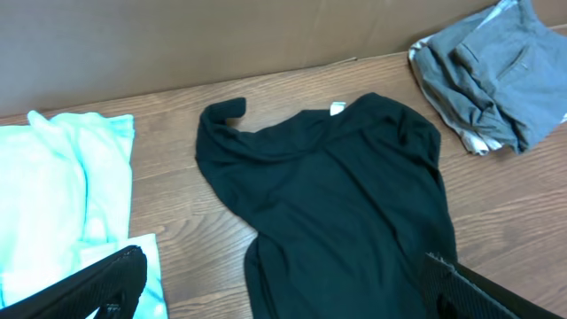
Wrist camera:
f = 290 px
Looking at point (233, 304) and point (323, 135), the camera sits closer to point (233, 304).
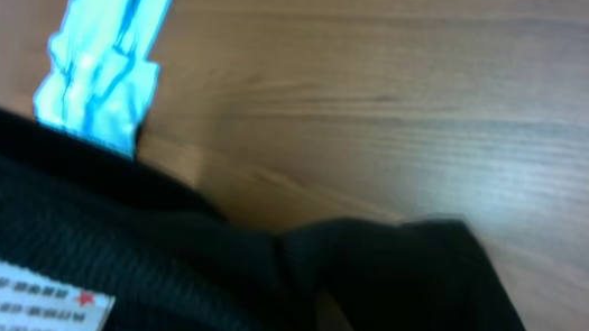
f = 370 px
Looking at point (491, 58) and point (43, 88), the camera sits closer to point (491, 58).
